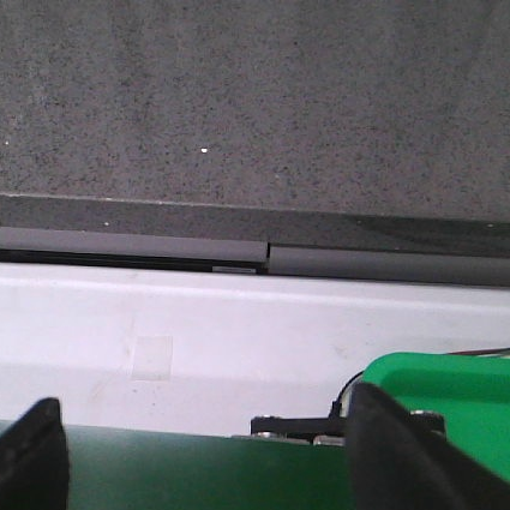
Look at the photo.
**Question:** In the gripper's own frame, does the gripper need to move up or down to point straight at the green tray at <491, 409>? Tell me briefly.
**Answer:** It's down in the gripper's frame.

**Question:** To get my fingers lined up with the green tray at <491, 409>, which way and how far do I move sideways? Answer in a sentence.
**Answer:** Taken left-right from the claw, the green tray at <491, 409> is located 21.2 cm to the right.

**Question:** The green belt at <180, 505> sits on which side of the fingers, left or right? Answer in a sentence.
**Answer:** Aligning the TCP with the green belt at <180, 505> requires a shift to the left.

